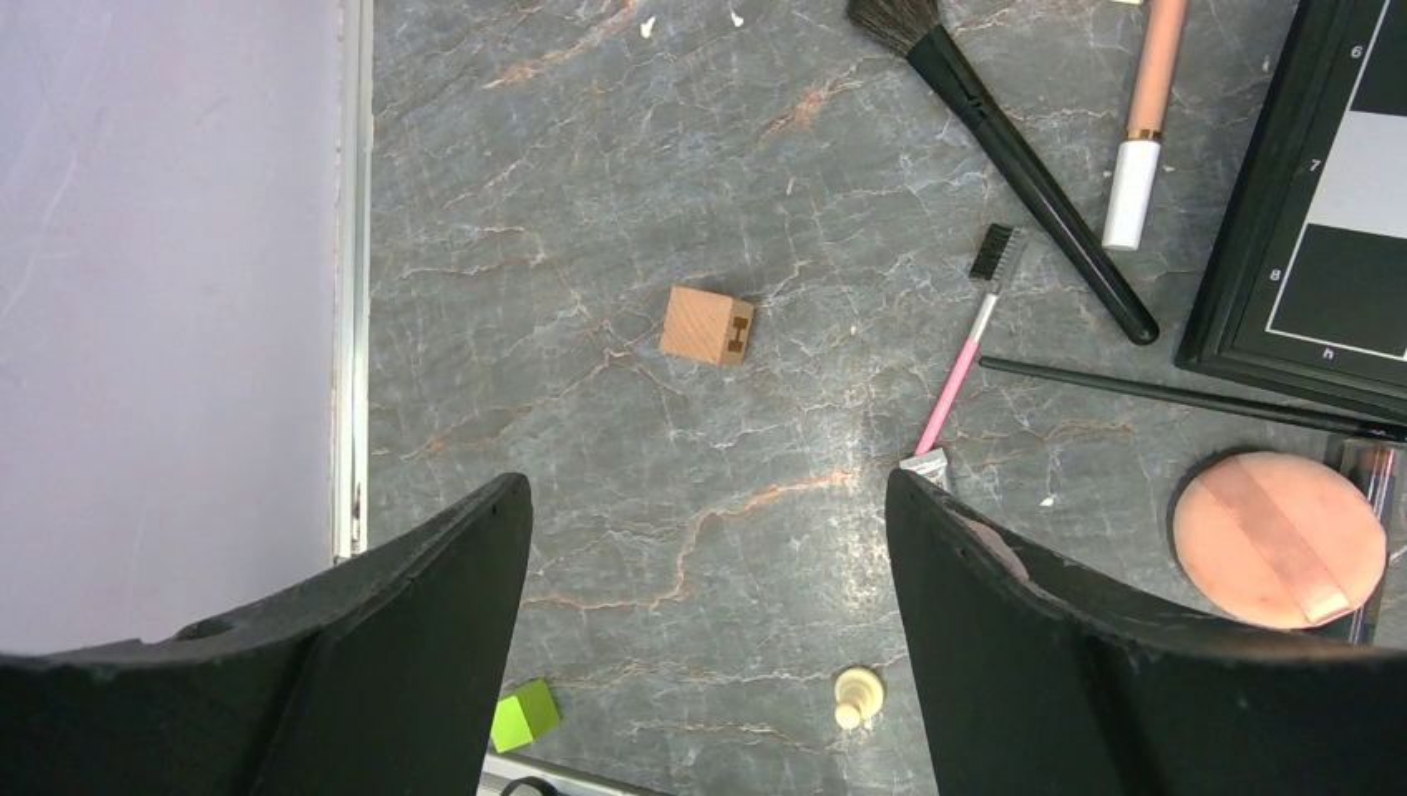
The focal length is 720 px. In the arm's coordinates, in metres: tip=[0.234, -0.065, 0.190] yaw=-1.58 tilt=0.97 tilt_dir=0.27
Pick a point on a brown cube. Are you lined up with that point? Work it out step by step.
Brown cube: pixel (705, 315)
Going straight down, the gripper lands at: (862, 454)
Offset right in the picture ≈ -0.062 m
Offset up in the picture ≈ 0.061 m
Picture right, in the arm's axes = (cos(yaw), sin(yaw)) = (cos(-1.58), sin(-1.58)) = (-0.009, -1.000)
Picture up, in the arm's axes = (-sin(yaw), cos(yaw)) = (1.000, -0.009)
Move = offset right × picture right + offset up × picture up = -0.062 × (-0.009, -1.000) + 0.061 × (1.000, -0.009) = (0.062, 0.061) m
Target = tip + move = (0.234, -0.065) + (0.062, 0.061) = (0.296, -0.004) m
Length of the move = √(0.062² + 0.061²) = 0.087 m
Lined up (within 0.02 m)? 0.087 ≥ 0.02, so no
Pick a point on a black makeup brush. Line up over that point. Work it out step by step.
Black makeup brush: pixel (925, 45)
Going straight down, the gripper lands at: (862, 454)
Offset right in the picture ≈ 0.031 m
Offset up in the picture ≈ 0.170 m
Picture right, in the arm's axes = (cos(yaw), sin(yaw)) = (cos(-1.58), sin(-1.58)) = (-0.009, -1.000)
Picture up, in the arm's axes = (-sin(yaw), cos(yaw)) = (1.000, -0.009)
Move = offset right × picture right + offset up × picture up = 0.031 × (-0.009, -1.000) + 0.170 × (1.000, -0.009) = (0.170, -0.033) m
Target = tip + move = (0.234, -0.065) + (0.170, -0.033) = (0.404, -0.098) m
Length of the move = √(0.170² + (-0.033)²) = 0.173 m
Lined up already (within 0.02 m)? 0.173 ≥ 0.02, so no
